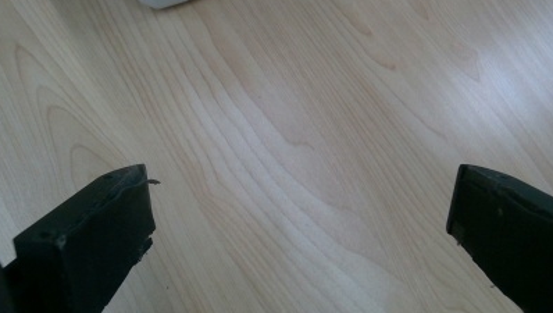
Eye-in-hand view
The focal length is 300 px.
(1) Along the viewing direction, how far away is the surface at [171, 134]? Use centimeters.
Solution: Roughly 19.4 centimeters from the viewpoint.
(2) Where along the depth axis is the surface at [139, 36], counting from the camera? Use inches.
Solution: 8.1 inches from the camera.
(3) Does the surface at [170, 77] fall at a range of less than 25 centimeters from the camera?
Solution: Yes.
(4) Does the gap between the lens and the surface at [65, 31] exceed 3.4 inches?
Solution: Yes.
